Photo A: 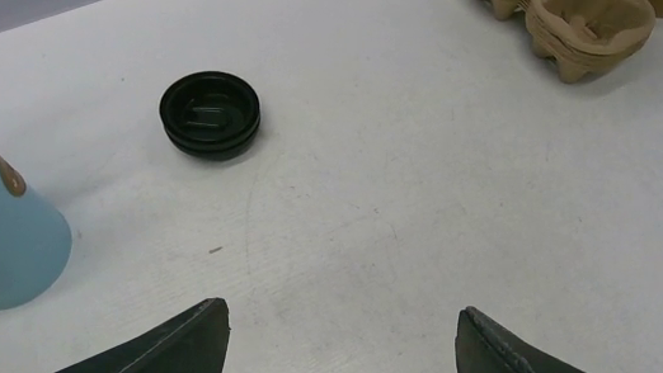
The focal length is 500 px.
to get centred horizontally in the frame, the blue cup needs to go right.
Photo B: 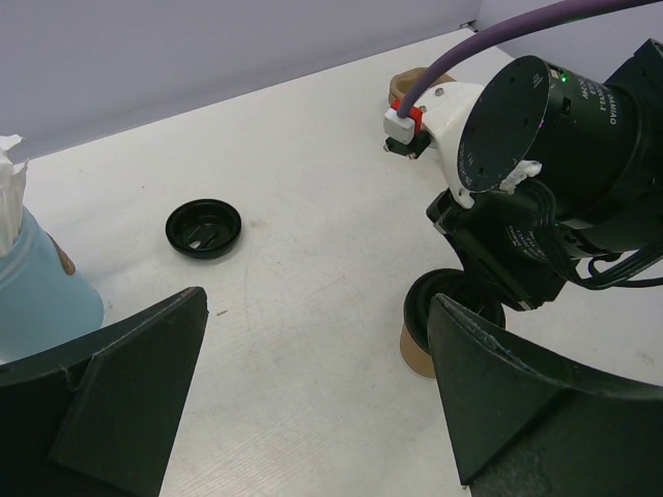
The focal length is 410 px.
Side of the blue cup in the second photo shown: left.
